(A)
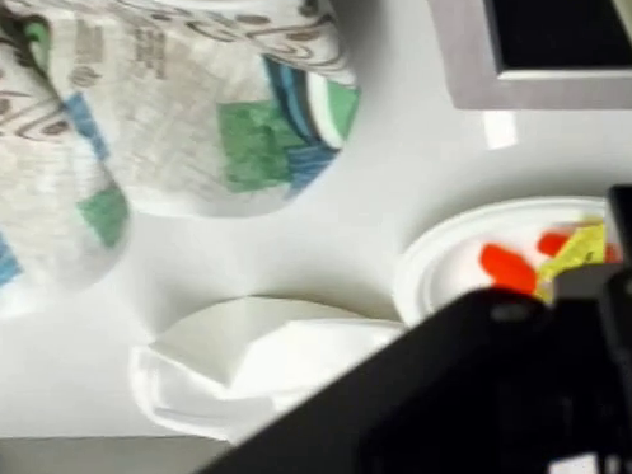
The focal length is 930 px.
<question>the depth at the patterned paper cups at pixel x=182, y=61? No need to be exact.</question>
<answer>It's about 28 cm away.</answer>
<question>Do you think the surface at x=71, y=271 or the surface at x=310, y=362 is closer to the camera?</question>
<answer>The closer one is the surface at x=71, y=271.</answer>
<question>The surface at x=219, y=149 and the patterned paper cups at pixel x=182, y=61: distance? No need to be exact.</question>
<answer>Roughly 3 cm.</answer>
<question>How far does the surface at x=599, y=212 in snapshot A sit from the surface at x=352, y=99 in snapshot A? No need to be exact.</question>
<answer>10 cm or so.</answer>
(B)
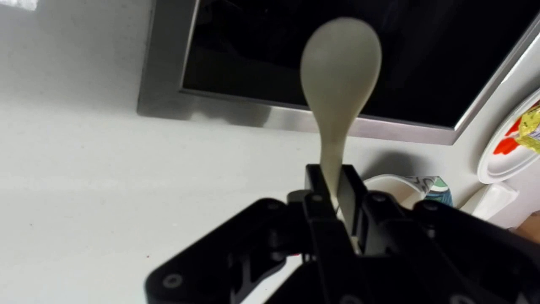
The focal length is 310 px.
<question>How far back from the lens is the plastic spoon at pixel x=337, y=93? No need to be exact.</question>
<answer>Around 15 cm.</answer>
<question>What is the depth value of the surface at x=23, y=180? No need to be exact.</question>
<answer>I'd say 15 cm.</answer>
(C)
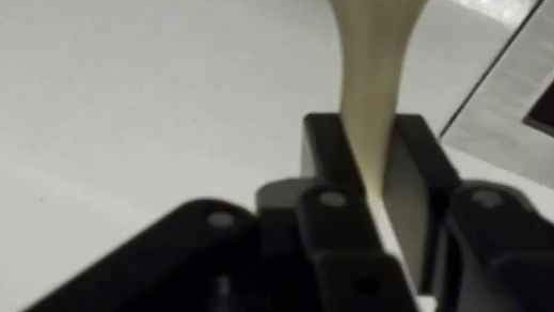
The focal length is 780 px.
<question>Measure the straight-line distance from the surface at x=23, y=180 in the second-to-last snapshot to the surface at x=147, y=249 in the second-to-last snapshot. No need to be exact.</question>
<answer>Roughly 9 cm.</answer>
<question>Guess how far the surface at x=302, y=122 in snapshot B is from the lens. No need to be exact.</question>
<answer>The depth is 20 cm.</answer>
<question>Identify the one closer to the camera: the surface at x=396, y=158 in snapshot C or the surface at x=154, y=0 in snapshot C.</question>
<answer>the surface at x=396, y=158 in snapshot C</answer>
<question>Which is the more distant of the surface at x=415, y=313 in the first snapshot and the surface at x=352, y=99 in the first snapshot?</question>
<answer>Looks like the surface at x=415, y=313 in the first snapshot.</answer>
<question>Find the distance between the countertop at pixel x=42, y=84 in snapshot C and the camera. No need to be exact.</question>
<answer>Close to 22 cm.</answer>
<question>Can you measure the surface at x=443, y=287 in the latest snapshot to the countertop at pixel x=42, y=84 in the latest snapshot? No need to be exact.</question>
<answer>It comes to 13 cm.</answer>
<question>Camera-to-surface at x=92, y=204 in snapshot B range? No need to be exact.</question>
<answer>Roughly 17 cm.</answer>
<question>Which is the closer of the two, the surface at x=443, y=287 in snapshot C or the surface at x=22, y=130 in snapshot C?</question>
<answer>The surface at x=443, y=287 in snapshot C is the nearer one.</answer>
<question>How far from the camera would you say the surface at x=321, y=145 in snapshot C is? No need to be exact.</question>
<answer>15 cm.</answer>
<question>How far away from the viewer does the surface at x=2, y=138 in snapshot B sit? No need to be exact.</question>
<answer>About 13 cm from the camera.</answer>
